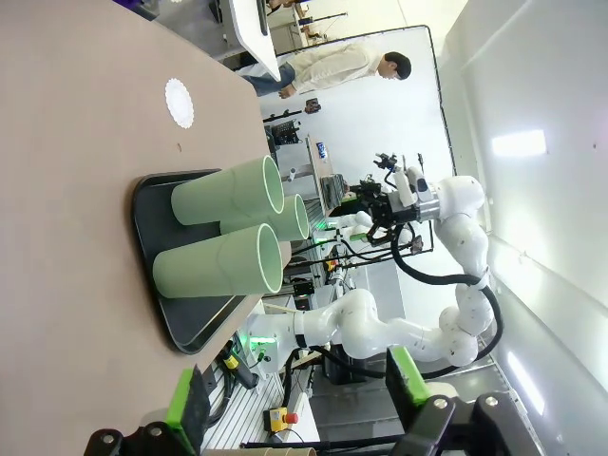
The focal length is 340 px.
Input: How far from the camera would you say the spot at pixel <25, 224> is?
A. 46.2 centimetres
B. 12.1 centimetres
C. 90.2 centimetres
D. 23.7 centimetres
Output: D. 23.7 centimetres
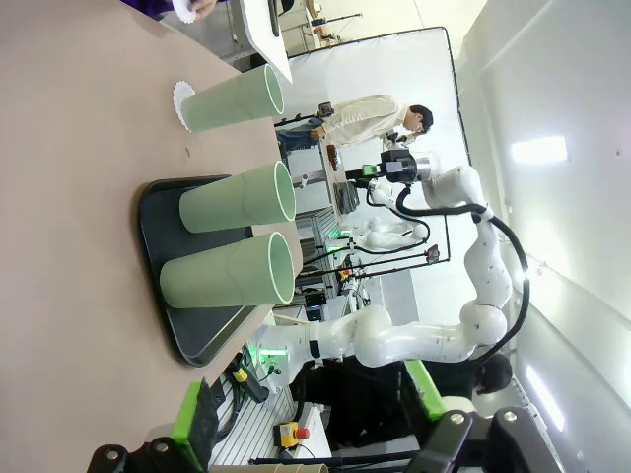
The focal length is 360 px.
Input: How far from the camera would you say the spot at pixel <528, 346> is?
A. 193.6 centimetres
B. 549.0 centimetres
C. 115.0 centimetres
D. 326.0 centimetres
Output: D. 326.0 centimetres
